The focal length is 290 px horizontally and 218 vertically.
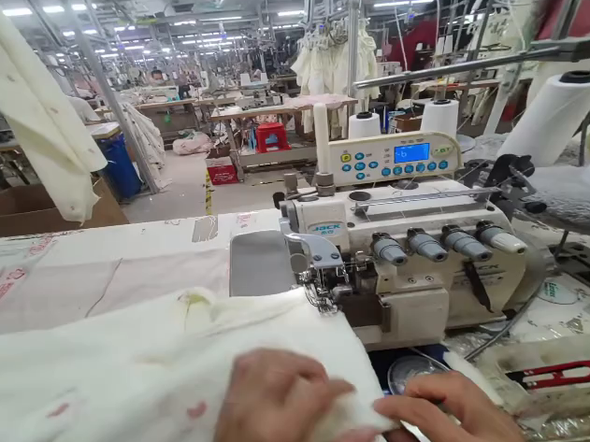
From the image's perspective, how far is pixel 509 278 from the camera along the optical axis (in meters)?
0.356

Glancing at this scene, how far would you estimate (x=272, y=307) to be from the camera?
305mm

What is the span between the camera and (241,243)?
42.1 cm

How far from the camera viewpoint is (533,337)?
0.398 meters

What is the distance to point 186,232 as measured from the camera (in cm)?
64.6

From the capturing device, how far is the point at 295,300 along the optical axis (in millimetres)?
308

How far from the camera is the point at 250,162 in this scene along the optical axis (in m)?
3.143

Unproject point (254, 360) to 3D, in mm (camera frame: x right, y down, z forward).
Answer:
(-29, 124, 215)

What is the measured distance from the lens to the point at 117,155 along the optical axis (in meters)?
2.315

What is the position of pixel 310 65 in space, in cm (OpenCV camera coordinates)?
(13.3, -187.2, 245.1)

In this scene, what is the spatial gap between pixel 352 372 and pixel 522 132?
0.497 meters

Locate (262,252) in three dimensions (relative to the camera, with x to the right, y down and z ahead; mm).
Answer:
(-49, 57, 423)

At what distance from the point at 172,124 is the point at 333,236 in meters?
4.269

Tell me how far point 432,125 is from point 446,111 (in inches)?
1.57

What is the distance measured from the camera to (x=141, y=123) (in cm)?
225.1
